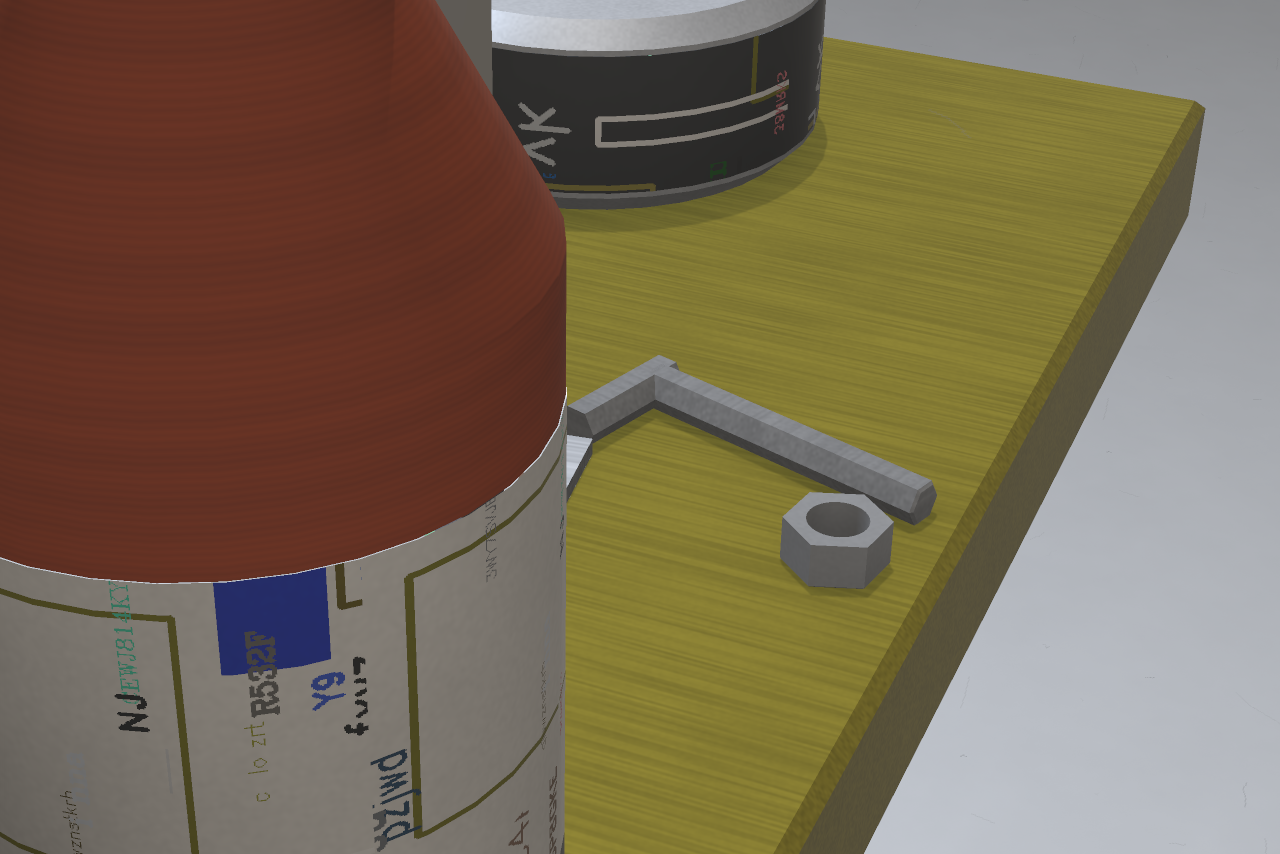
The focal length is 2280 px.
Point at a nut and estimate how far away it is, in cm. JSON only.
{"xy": [836, 540], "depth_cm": 29.8}
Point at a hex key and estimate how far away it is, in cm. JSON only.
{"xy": [751, 435], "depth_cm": 32.7}
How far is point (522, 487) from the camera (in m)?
0.171
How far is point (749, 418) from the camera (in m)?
0.327
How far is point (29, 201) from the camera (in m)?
0.151
